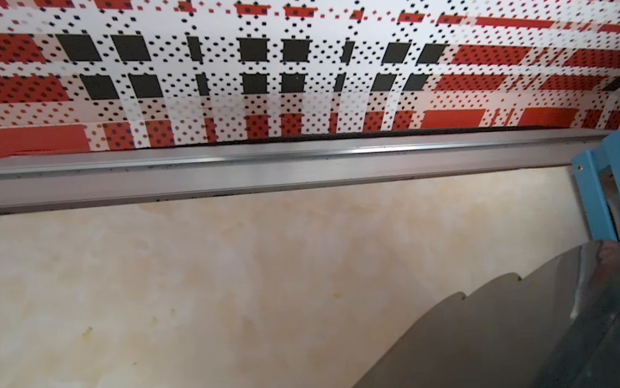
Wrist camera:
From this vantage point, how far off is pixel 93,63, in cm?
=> 27.2 centimeters
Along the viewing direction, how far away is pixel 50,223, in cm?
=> 28.3 centimeters
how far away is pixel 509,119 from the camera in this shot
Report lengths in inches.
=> 15.2 inches
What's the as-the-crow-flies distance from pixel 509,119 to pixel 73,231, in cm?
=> 40.6 centimeters
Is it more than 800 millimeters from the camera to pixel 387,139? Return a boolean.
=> false
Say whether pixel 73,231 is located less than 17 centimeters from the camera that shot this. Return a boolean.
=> false
